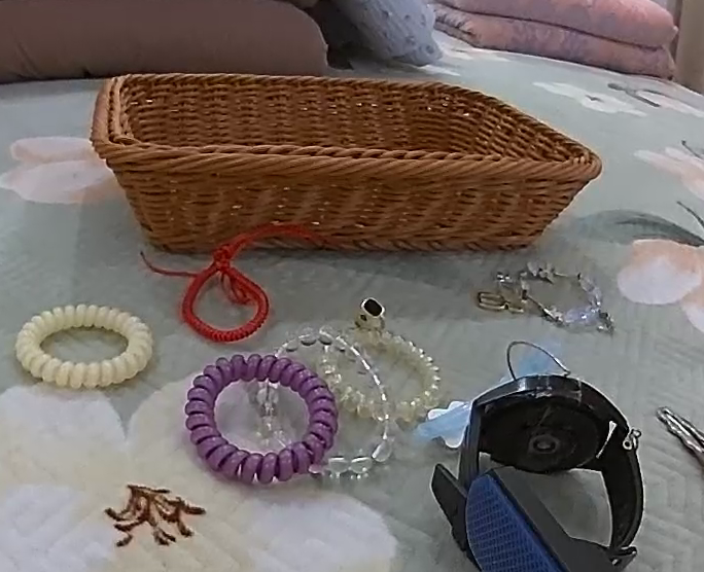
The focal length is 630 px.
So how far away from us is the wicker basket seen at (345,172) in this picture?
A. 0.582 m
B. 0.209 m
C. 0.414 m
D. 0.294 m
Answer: D
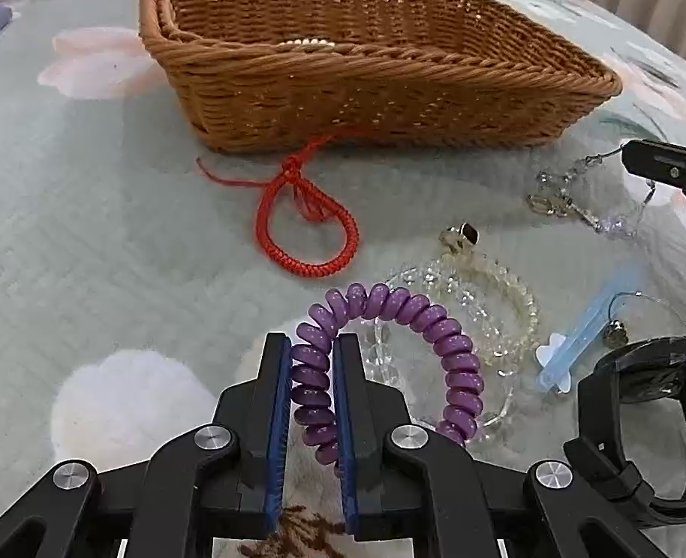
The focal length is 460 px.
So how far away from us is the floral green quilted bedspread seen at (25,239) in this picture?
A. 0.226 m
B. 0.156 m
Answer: B
